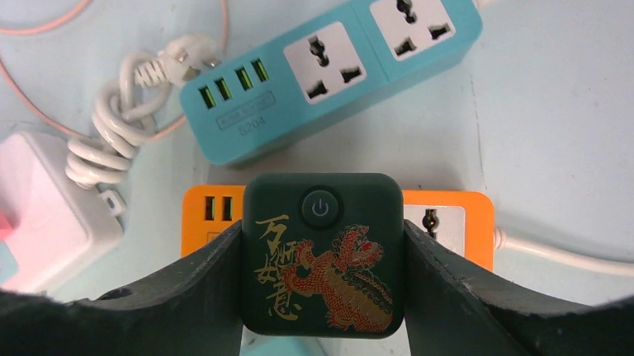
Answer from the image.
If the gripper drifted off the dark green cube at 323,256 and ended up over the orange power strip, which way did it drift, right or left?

Left.

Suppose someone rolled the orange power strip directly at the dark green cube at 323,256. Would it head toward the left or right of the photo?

Right.

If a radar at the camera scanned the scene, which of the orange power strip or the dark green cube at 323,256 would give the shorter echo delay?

The dark green cube.

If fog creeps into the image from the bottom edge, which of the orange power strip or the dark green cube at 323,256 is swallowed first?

The dark green cube.

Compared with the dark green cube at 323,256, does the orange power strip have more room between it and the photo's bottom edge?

Yes.

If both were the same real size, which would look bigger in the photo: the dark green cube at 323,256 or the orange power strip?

The dark green cube.

